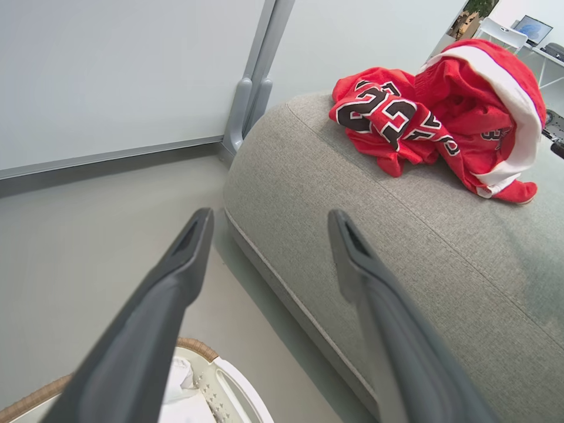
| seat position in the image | (444, 264) |
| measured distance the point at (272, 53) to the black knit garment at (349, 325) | Can't see any black knit garment. |
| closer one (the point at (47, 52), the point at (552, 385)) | The point at (552, 385). |
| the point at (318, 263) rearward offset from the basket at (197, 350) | 7.7 centimeters. |
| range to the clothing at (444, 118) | 34.0 centimeters. |
